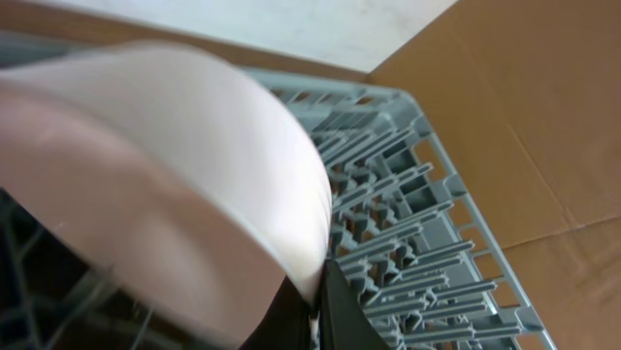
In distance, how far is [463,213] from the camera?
1.419 ft

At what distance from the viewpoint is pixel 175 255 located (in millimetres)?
139

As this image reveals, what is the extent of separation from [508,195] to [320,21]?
40.6cm

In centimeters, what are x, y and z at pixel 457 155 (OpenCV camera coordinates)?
(26.7, -3.3, 55.8)

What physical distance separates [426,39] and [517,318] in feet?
1.525

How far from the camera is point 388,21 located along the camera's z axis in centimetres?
50.8

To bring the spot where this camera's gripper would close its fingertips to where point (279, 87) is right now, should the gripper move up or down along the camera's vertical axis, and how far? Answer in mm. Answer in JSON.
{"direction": "up", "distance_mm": 107}

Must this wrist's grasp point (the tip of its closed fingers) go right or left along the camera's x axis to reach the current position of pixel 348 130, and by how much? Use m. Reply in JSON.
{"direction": "right", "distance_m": 0.056}

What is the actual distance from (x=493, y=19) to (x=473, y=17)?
0.031 metres

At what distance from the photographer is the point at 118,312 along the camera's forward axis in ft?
0.616

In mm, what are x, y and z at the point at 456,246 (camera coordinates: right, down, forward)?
(188, 92, 395)

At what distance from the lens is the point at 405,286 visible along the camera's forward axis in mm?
331

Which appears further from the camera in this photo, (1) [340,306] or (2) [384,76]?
(2) [384,76]

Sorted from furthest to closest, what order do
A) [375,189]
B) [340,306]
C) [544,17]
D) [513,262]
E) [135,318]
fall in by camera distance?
[513,262]
[544,17]
[375,189]
[135,318]
[340,306]

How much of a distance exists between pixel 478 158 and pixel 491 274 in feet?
0.669

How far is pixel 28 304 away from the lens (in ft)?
0.538

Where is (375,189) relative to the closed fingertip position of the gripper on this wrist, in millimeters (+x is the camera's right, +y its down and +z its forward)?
(90, -14, 324)

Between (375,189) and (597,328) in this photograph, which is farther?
(597,328)

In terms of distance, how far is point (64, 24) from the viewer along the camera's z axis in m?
0.264

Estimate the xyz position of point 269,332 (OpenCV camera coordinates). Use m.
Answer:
(-0.007, 0.029, 0.057)

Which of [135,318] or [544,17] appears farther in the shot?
[544,17]

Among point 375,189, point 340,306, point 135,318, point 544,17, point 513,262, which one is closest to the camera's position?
point 340,306

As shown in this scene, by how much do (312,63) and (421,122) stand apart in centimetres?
20.3

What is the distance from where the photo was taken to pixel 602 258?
449 mm

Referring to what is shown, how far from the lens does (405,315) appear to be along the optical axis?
1.151 ft

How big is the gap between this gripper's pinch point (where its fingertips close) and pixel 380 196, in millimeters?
356
